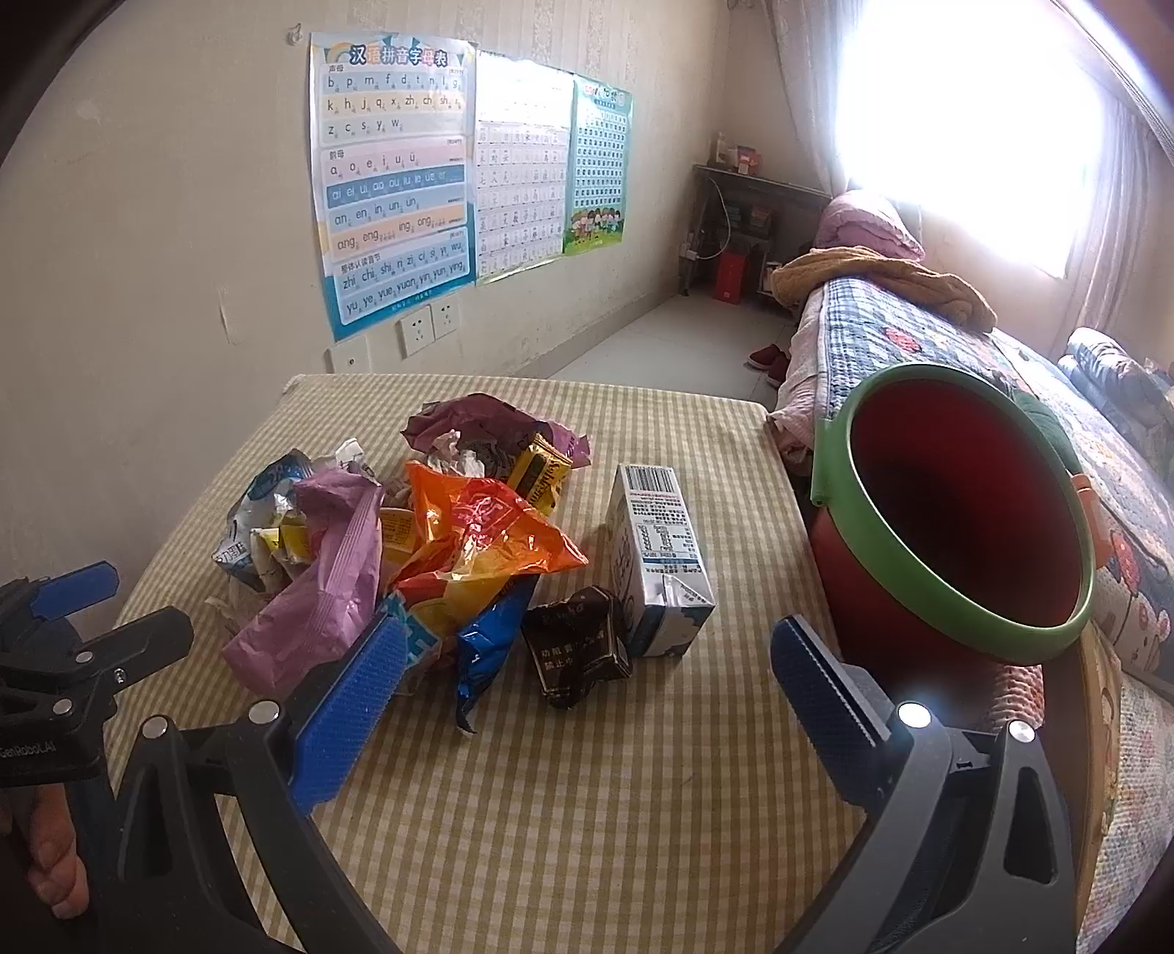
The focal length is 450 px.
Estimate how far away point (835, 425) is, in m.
0.272
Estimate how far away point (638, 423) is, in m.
0.422
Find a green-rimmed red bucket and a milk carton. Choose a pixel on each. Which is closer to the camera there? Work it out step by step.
Green-rimmed red bucket: at (954, 514), depth ≈ 33.7 cm
Milk carton: at (660, 551), depth ≈ 23.7 cm
Compare the depths: 23.7 < 33.7
Answer: milk carton
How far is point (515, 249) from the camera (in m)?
1.033
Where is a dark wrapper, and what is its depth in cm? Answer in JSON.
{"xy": [579, 646], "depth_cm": 22.6}
